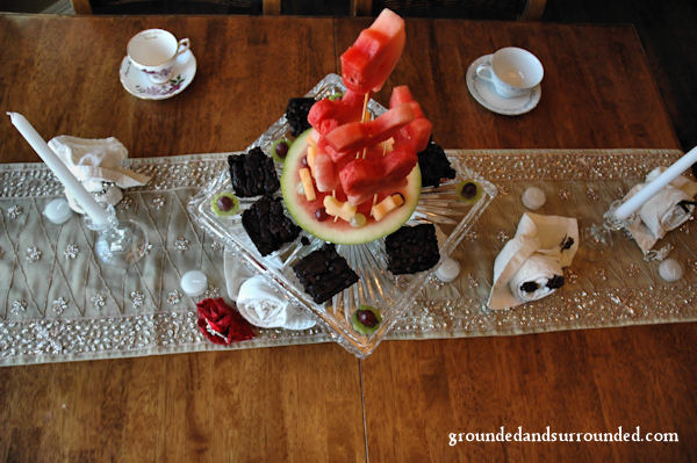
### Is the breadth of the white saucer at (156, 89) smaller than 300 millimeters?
yes

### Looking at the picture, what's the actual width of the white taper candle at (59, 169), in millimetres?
Around 20 millimeters, I'd say.

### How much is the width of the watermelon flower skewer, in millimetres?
Looks like 156 millimeters.

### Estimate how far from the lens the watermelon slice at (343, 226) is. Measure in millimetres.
Looks like 1052 millimeters.

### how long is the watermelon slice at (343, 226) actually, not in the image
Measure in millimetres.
It's 191 millimeters long.

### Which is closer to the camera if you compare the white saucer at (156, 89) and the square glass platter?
That would be the square glass platter.

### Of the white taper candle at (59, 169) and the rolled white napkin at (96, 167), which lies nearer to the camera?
The white taper candle is closer.

